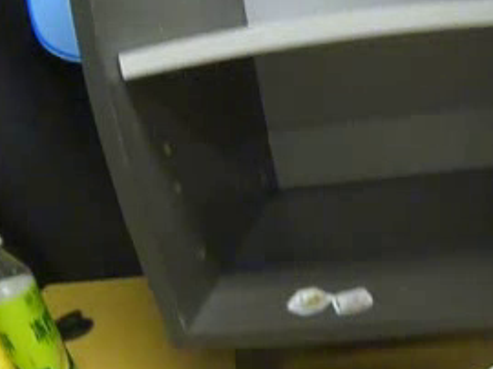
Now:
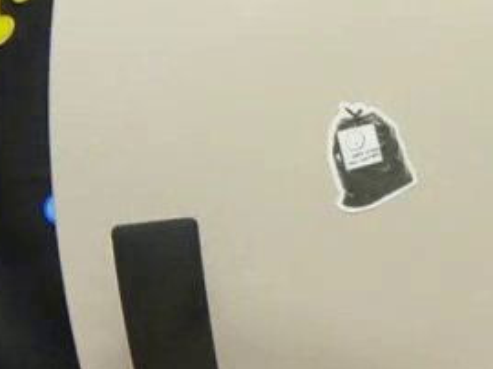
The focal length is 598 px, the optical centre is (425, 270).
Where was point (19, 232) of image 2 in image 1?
out of view
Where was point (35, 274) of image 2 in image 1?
out of view
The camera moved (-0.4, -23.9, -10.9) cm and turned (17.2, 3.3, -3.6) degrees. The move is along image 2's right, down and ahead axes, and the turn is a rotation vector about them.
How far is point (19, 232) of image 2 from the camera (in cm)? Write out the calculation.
Same point in image 1: out of view, so can't triangulate
Depth ≈ 68.9 cm
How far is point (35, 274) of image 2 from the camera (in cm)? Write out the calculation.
Same point in image 1: out of view, so can't triangulate
Depth ≈ 69.8 cm
